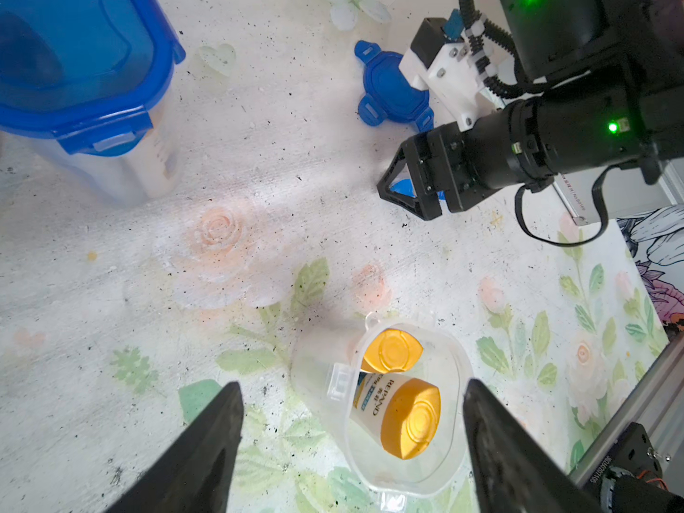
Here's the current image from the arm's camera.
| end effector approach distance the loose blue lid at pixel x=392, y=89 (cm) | 34.1 |
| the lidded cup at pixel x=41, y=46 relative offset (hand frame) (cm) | 12.6 left; 8.9 up; 8.0 forward |
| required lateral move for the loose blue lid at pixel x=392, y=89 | right |
